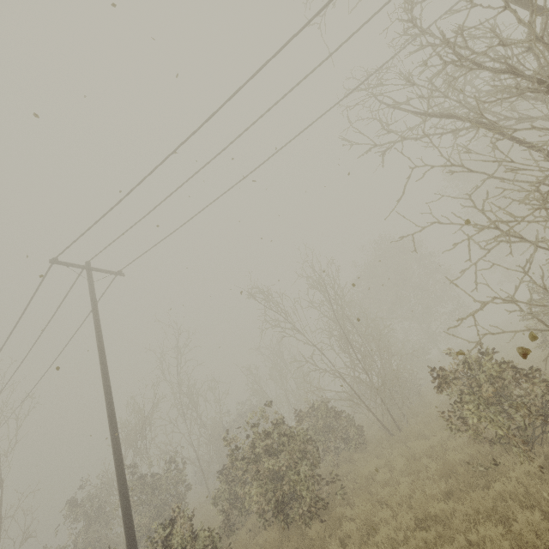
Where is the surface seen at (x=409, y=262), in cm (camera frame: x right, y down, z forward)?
(1511, -139, 3070)

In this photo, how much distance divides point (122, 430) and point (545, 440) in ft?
71.0

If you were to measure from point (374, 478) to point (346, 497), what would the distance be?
1182 mm

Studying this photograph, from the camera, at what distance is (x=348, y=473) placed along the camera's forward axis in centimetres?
1177

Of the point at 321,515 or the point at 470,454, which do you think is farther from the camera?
the point at 321,515

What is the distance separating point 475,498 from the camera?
545cm

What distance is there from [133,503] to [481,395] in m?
16.4

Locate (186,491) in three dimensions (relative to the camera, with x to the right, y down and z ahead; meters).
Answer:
(-5.06, 12.46, 15.80)

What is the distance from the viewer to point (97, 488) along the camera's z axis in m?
16.7

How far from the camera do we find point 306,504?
8.43 m

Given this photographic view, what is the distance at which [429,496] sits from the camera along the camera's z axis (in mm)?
6422

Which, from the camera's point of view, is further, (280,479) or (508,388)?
(280,479)

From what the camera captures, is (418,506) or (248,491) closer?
(418,506)

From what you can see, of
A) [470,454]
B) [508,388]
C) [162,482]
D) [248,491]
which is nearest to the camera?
[508,388]

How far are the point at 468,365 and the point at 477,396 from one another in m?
0.82

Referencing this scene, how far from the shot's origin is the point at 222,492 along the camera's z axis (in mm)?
11781

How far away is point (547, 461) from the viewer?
635cm

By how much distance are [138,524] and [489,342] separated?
29.8 m

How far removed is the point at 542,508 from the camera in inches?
187

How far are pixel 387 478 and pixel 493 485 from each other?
4.21 m

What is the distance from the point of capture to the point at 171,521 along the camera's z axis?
318 inches

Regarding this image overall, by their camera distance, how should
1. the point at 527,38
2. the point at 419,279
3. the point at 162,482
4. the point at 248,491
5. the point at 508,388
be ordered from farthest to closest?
the point at 419,279 > the point at 162,482 > the point at 248,491 > the point at 508,388 > the point at 527,38
